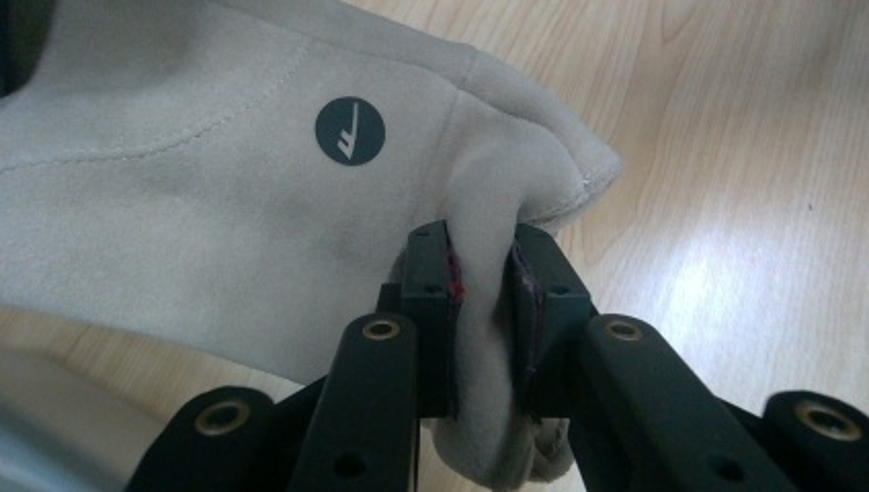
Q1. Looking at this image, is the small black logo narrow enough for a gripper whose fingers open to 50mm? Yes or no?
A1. Yes.

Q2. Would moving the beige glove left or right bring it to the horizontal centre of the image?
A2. Right.

